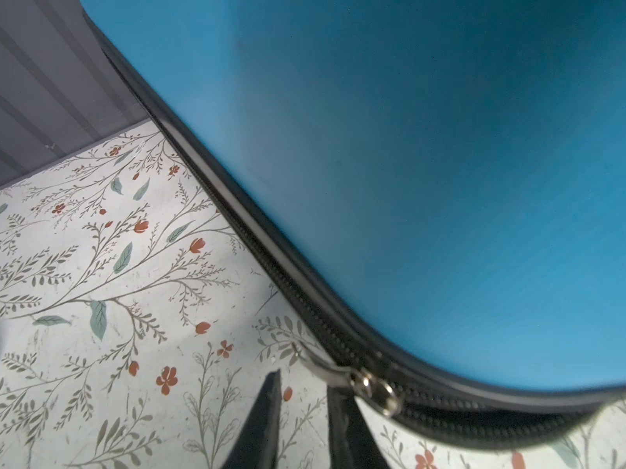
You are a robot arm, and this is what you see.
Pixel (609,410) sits 14.9 centimeters from the camera.
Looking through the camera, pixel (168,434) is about 17.1 centimeters away.
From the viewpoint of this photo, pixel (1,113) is 32.1 centimeters away.
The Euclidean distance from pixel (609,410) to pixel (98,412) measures 31.8 centimeters.
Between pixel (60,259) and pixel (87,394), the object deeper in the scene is pixel (60,259).
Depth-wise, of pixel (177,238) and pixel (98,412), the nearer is pixel (98,412).
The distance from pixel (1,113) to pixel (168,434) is 43.1 centimeters.
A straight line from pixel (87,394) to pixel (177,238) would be 12.9 centimeters long.
